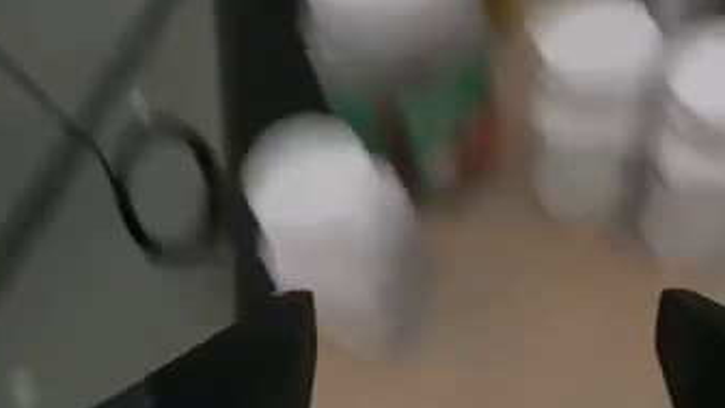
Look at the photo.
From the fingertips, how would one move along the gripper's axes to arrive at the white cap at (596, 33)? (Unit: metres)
0.043m to the right; 0.030m up; 0.129m forward

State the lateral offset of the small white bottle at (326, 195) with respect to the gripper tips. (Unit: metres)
0.040m to the left

